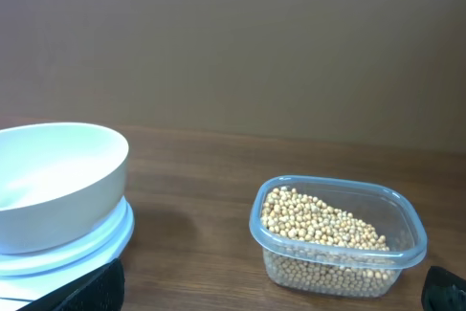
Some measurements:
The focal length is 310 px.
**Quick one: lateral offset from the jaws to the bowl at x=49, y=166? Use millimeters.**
261 millimeters to the left.

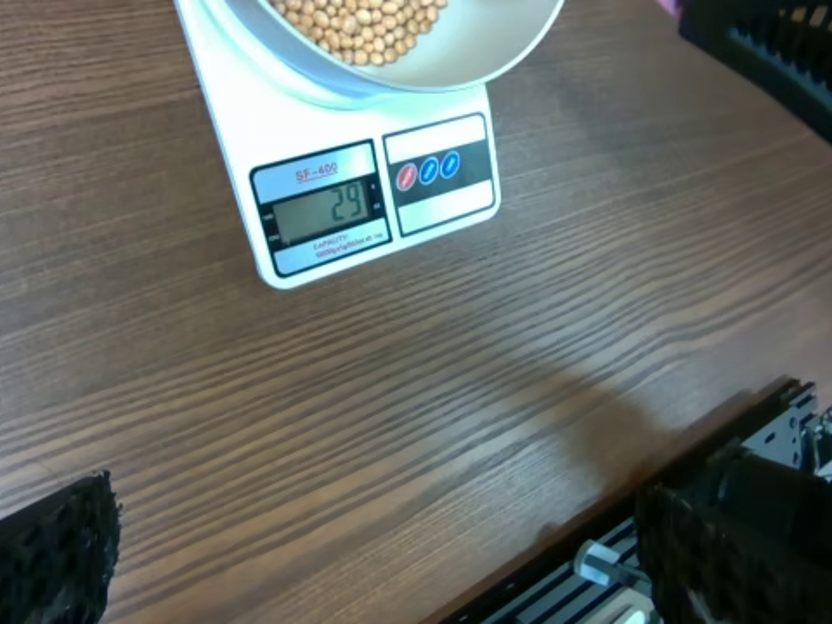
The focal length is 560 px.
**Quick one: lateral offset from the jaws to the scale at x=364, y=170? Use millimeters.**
13 millimeters to the left.

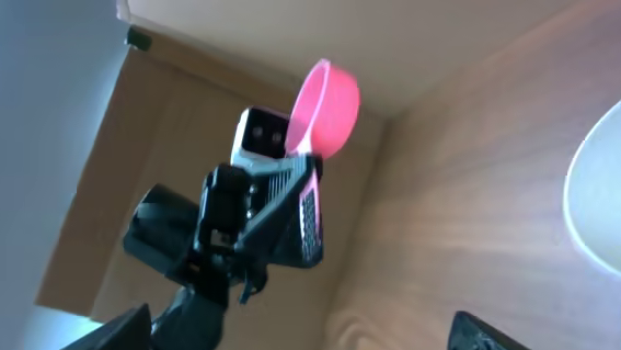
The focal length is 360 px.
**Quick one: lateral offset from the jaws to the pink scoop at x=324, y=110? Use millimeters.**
15 millimeters to the right.

